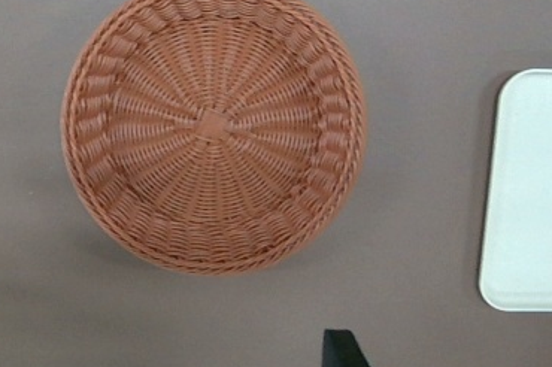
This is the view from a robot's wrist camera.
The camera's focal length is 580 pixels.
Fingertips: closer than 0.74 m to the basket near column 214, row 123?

yes

